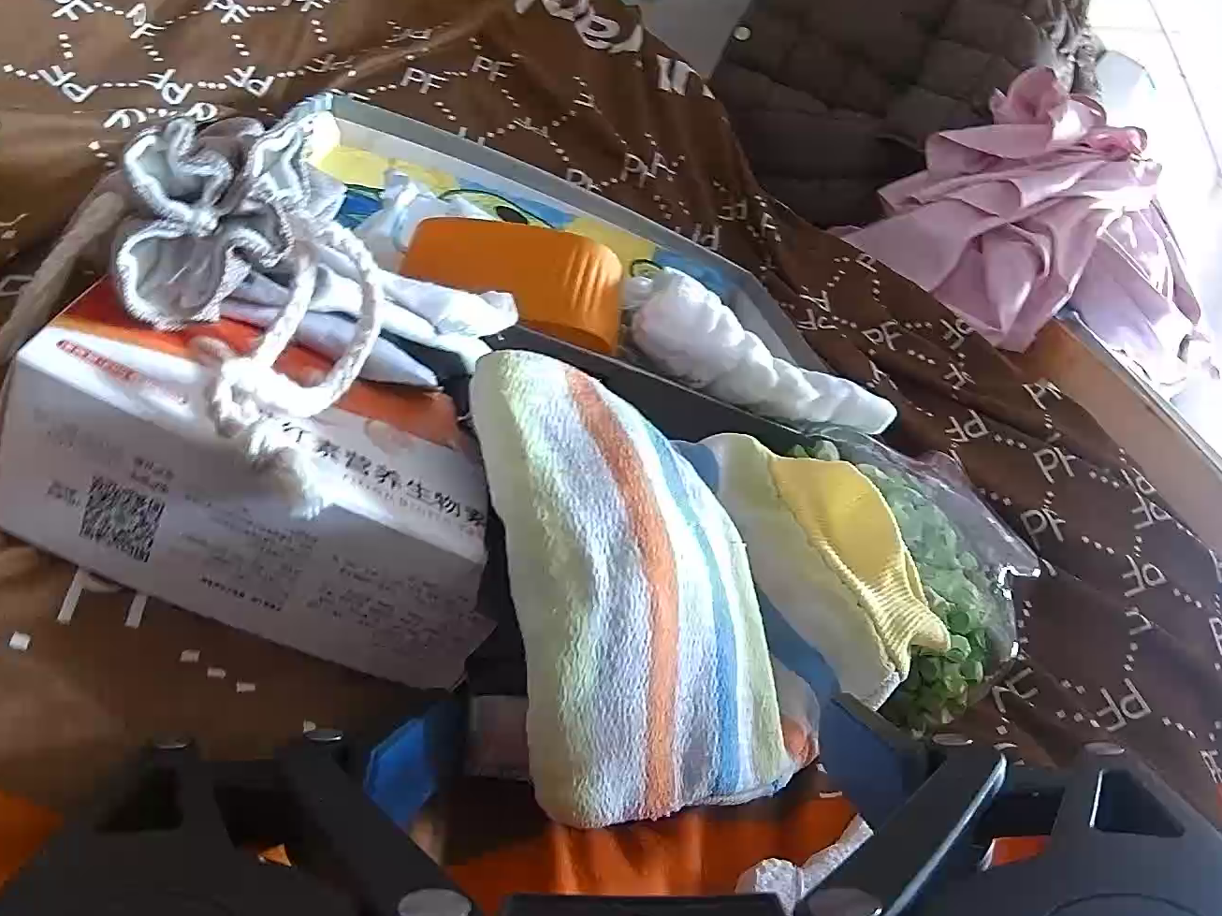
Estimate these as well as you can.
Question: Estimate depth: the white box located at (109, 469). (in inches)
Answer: 4.3 inches

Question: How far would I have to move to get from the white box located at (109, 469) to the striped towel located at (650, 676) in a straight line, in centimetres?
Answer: 12.6 centimetres

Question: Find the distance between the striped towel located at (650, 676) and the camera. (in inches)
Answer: 6.1 inches

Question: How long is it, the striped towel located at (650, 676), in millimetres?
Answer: 110 millimetres

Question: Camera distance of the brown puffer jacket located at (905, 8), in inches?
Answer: 26.2 inches

